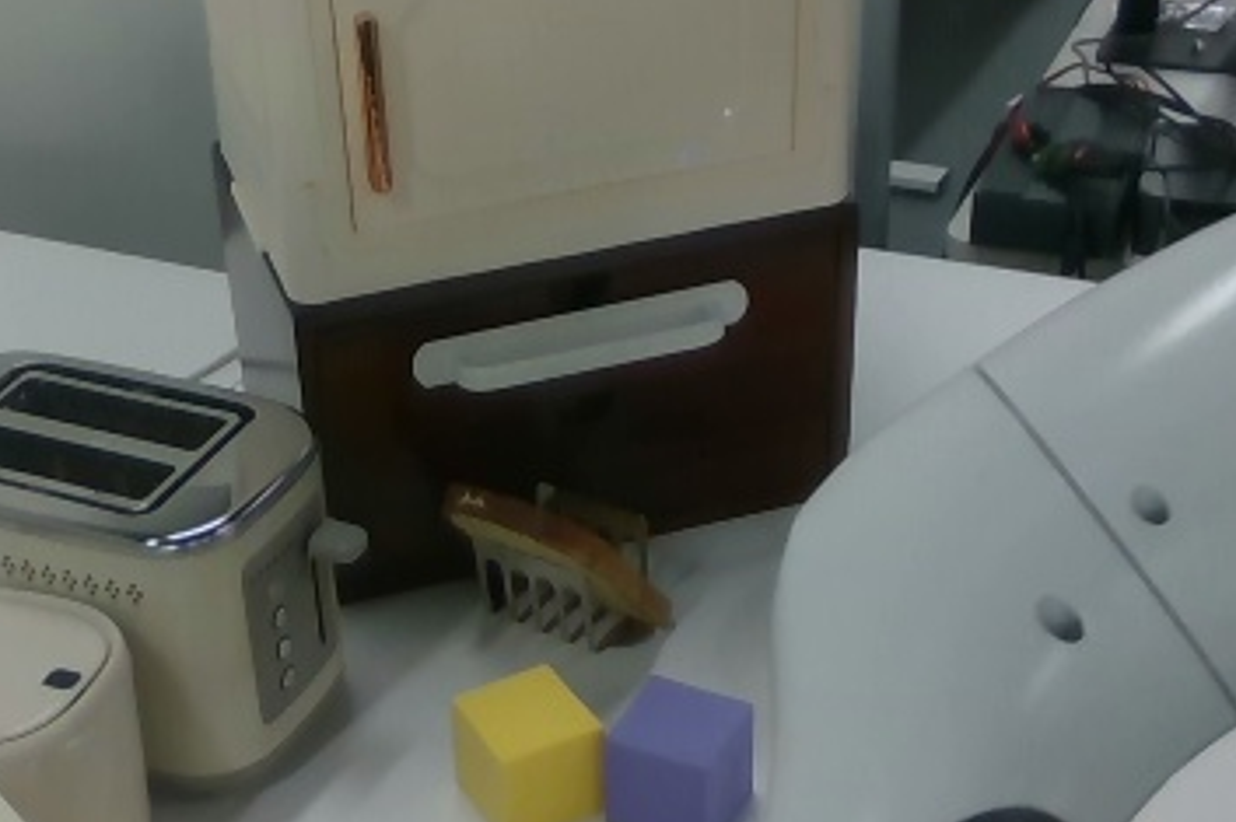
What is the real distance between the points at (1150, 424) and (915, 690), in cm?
8.1
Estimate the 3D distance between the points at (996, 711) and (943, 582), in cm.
3.2
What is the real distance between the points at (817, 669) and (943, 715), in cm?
3.4
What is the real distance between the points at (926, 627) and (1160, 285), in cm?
10.1
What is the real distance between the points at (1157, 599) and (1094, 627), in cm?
1.5
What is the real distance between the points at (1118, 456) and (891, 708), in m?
0.077
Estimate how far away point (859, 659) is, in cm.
49.9
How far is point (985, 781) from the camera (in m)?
0.477
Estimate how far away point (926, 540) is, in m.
0.502
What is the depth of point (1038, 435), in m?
0.498
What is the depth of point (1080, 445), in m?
0.492
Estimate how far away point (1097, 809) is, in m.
0.494
